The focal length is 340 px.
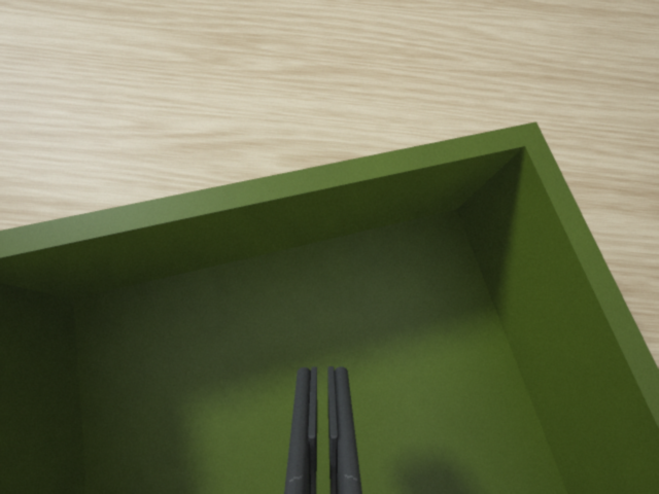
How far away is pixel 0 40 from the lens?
0.545 feet

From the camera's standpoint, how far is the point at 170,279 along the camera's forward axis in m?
0.136

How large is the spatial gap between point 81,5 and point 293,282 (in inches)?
7.11

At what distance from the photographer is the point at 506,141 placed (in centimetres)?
10.6

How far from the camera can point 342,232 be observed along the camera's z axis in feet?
0.461

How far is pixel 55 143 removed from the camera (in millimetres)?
153

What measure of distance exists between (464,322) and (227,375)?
0.312 feet

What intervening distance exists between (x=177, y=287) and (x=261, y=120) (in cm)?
8.5

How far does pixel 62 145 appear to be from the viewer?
0.153 meters

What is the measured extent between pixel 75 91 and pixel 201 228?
0.121 metres

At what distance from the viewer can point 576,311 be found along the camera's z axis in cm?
10.1

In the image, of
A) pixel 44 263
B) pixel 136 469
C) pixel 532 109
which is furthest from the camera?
pixel 532 109

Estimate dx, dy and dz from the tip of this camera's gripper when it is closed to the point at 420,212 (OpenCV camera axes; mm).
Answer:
(40, -55, 48)

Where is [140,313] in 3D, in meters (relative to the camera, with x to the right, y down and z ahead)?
(-0.072, 0.025, 0.132)

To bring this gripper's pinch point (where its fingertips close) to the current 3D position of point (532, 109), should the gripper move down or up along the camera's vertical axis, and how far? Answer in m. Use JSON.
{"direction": "up", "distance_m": 0.111}

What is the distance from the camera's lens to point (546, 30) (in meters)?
0.192

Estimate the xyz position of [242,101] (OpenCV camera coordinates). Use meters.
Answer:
(-0.042, -0.070, 0.166)

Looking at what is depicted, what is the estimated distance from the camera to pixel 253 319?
0.440 ft

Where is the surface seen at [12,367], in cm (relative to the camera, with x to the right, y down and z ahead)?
(-9.0, 3.4, 9.7)

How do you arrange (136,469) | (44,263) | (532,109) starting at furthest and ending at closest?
(532,109)
(136,469)
(44,263)

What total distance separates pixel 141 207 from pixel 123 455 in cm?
8.9

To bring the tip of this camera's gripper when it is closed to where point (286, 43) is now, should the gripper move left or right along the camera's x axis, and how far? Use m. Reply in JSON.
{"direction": "left", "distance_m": 0.020}

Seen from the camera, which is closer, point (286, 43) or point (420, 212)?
point (420, 212)

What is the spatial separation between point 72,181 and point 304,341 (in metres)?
0.121

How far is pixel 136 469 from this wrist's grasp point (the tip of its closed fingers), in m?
0.076

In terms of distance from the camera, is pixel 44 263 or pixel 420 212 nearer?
pixel 44 263
